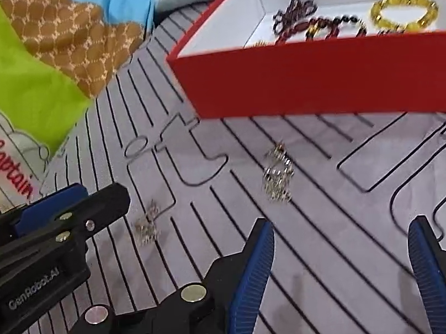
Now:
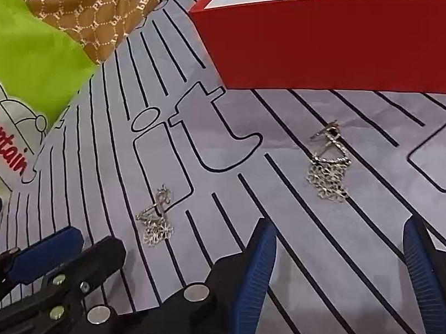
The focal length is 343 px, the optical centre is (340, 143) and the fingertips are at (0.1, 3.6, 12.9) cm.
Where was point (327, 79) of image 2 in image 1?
[279, 108]
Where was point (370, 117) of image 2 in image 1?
[310, 136]
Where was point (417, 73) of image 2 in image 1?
[351, 98]
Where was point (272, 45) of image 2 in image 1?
[233, 83]
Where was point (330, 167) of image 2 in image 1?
[277, 177]
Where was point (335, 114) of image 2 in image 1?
[283, 136]
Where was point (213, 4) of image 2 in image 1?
[186, 50]
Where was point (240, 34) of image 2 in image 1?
[211, 77]
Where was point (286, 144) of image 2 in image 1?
[246, 161]
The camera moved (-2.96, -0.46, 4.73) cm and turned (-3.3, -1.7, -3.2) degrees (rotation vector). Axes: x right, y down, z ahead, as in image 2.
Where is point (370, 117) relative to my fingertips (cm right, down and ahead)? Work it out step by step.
In image 1: (310, 136)
Lens distortion: small
Corrected for the turn = (310, 136) rotated by (3.3, 1.7, 3.2) degrees = (321, 115)
Disparity in x = 321 - 370 = -49 px
Pixels from centre = 321 - 340 = -19 px
Depth = (focal length * move right - pixels from centre * move ahead) / disparity = (343 * (-2.96) - (-19) * 4.73) / (-49) = (-1015.28 - (-89.87)) / (-49) = -925.41 / (-49) = 18.9 cm
Right of the camera = (x - centre x) * depth / focal length = (370 - 340) * 18.9 / 343 = 1.7 cm
Down from the camera = (y - centre y) * depth / focal length = (117 - 143) * 18.9 / 343 = -1.4 cm
Offset = (right, down, depth) - fingertips = (1.7, -1.4, 18.9) - (0.1, 3.6, 12.9) = (1.6, -5.0, 6.0) cm
Between the fingers? no
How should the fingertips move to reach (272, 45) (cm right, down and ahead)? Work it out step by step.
In image 1: (233, 83)
Lens distortion: too large to triangulate
Depth by eye ~ 19.0 cm
Right of the camera ~ -3.9 cm
Down from the camera ~ -5.7 cm
Offset = (right, down, depth) - fingertips = (-3.9, -5.7, 19.0) - (0.1, 3.6, 12.9) = (-4.0, -9.3, 6.1) cm
Between the fingers? no
